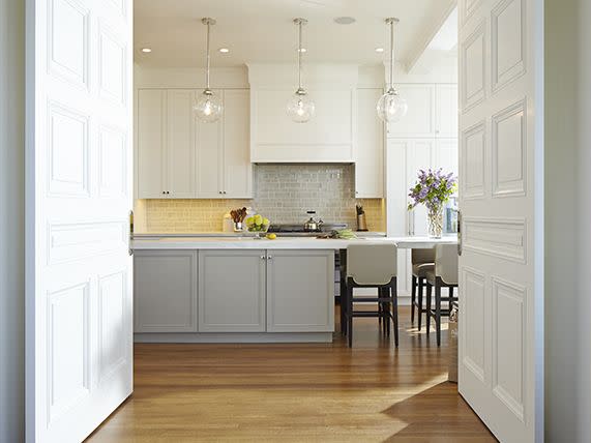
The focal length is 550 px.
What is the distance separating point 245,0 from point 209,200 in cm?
314

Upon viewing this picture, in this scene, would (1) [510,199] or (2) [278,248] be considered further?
(2) [278,248]

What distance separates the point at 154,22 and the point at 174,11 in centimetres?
37

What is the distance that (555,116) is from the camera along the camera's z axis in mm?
2271

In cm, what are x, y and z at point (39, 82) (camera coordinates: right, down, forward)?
(-97, -53, 206)

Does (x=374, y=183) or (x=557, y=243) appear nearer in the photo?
(x=557, y=243)

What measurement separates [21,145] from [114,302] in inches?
40.0

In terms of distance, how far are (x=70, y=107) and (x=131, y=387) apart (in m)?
1.74

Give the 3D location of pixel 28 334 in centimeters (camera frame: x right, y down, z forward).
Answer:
(-99, 42, 202)

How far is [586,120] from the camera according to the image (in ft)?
6.95

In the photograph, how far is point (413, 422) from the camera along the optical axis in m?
2.82

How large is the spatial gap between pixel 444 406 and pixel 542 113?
171 cm

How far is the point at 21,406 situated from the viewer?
232 centimetres

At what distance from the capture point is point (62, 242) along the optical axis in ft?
7.47

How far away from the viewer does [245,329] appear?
4.54 m

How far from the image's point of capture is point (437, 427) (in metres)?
2.74

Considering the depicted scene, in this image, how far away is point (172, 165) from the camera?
6.99 m

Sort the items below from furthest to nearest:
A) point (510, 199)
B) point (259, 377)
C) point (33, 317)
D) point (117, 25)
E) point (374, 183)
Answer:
point (374, 183)
point (259, 377)
point (117, 25)
point (510, 199)
point (33, 317)

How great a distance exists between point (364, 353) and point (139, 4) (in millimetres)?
3507

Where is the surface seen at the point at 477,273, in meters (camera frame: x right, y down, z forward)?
(0.95, 0.27, 2.87)

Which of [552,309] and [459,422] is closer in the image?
[552,309]

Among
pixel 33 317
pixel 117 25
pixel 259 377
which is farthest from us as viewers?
pixel 259 377

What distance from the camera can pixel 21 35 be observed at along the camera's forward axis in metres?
2.33
